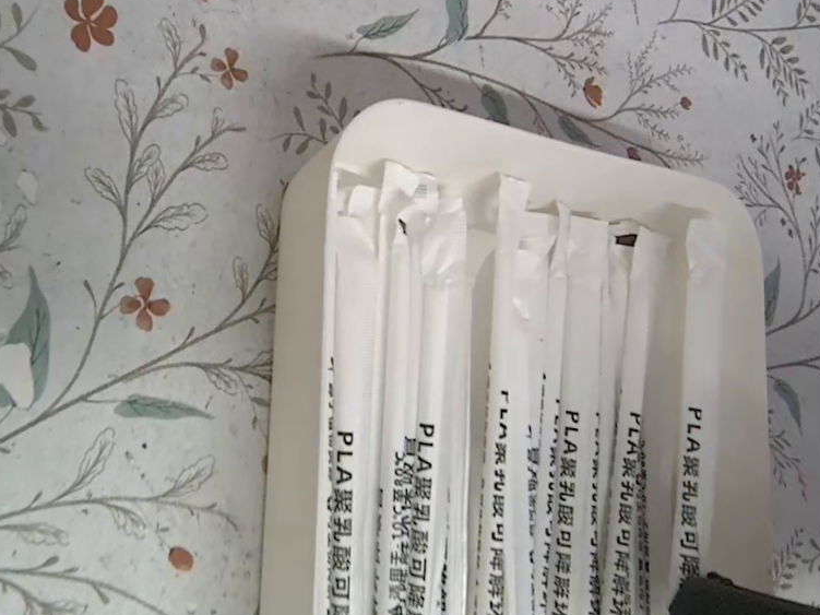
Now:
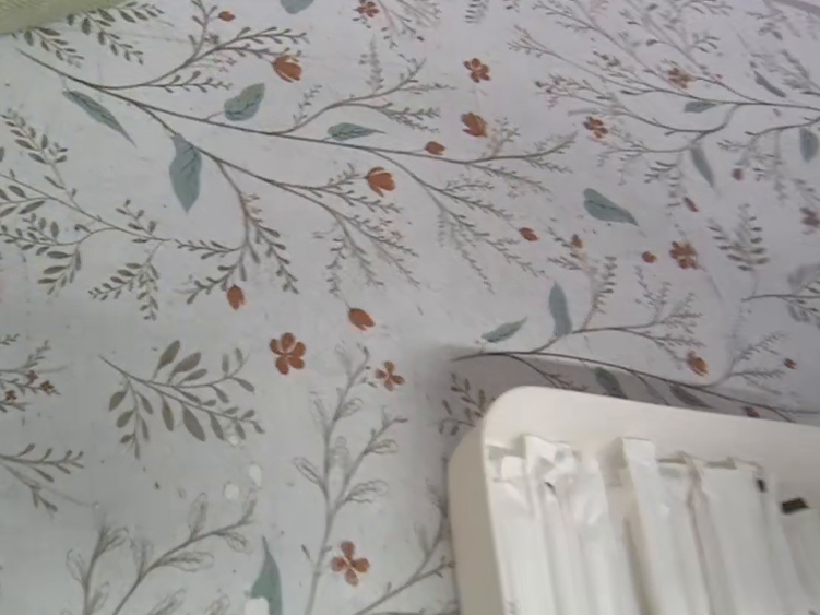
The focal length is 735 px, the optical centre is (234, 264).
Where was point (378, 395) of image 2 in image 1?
[210, 93]
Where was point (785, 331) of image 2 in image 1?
[691, 65]
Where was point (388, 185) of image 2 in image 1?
out of view
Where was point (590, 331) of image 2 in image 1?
[486, 39]
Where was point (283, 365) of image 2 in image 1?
[82, 37]
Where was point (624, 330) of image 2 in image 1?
[524, 42]
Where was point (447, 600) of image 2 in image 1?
[259, 349]
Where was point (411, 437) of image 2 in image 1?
[246, 152]
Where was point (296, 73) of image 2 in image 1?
out of view
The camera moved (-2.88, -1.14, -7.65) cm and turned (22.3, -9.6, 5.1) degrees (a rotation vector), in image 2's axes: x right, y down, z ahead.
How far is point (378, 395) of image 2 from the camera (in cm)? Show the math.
Match in image 1: (210, 93)
Lens distortion: small, but non-square pixels can throw off triangulation
Estimated depth ≈ 30.3 cm
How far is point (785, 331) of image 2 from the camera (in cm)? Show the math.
Match in image 1: (691, 65)
Lens distortion: small, but non-square pixels can throw off triangulation
Estimated depth ≈ 37.8 cm
